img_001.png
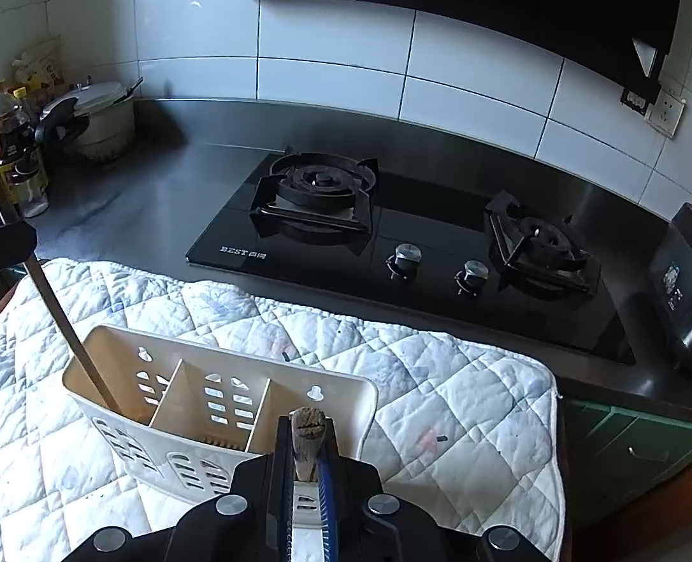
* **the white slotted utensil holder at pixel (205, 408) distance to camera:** 275 mm
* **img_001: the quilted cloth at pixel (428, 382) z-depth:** 412 mm
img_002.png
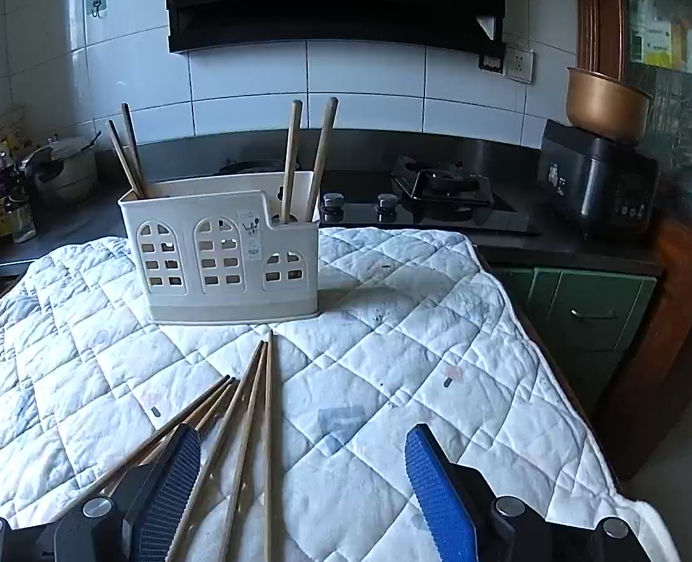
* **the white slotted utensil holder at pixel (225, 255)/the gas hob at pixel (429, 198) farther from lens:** the gas hob
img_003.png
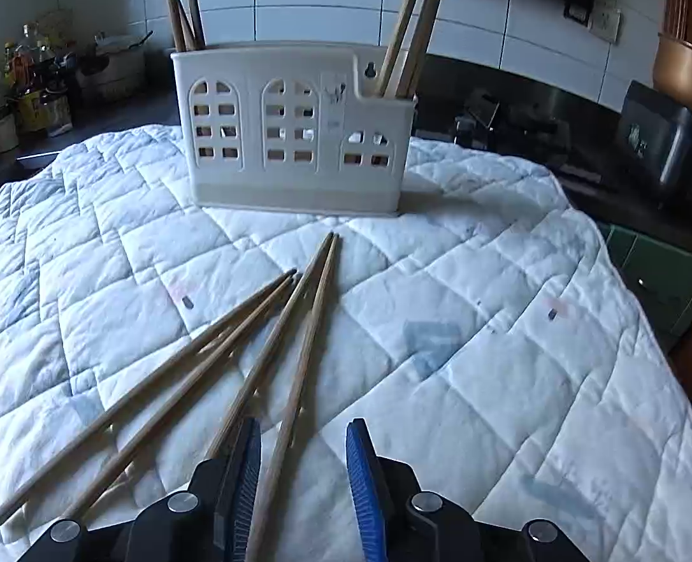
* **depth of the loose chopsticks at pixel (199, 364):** 199 mm
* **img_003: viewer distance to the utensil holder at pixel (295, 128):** 292 mm
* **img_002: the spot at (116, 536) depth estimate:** 55 mm
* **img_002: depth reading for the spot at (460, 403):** 314 mm
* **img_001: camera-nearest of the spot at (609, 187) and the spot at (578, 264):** the spot at (578, 264)
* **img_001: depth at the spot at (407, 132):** 824 mm
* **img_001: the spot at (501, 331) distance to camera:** 528 mm
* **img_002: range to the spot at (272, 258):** 377 mm
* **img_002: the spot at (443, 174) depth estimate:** 906 mm
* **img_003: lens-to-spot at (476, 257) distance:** 309 mm
